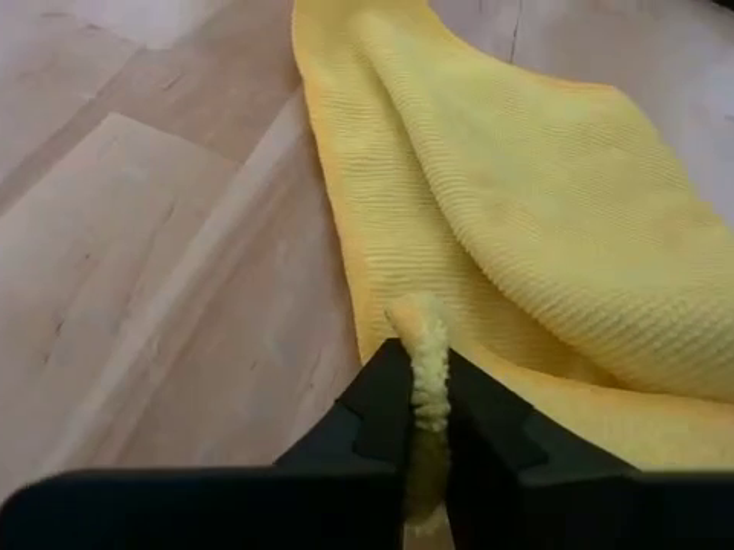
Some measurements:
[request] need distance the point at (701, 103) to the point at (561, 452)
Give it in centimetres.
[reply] 28.3 centimetres
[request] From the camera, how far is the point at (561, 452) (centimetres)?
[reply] 6.1 centimetres
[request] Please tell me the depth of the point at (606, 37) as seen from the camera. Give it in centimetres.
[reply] 28.1 centimetres
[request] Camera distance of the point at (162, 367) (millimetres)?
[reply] 116 millimetres
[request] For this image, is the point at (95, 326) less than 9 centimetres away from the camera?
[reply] no
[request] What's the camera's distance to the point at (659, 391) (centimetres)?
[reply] 13.5 centimetres
